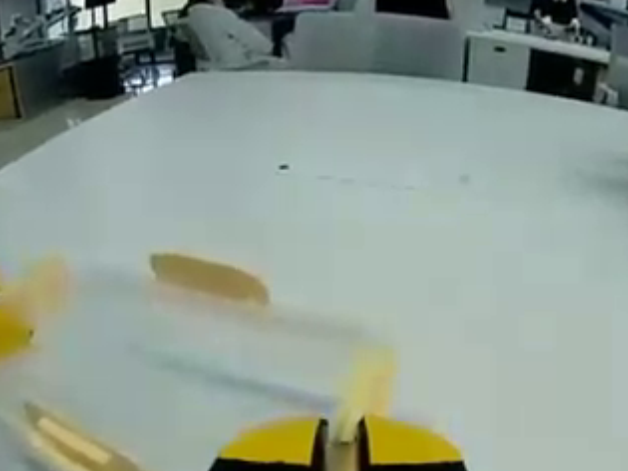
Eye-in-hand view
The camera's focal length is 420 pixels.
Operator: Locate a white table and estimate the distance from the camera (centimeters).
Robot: <533, 262>, 32.2 centimetres
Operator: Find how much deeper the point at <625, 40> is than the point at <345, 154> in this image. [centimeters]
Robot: 88.0 centimetres, approximately.
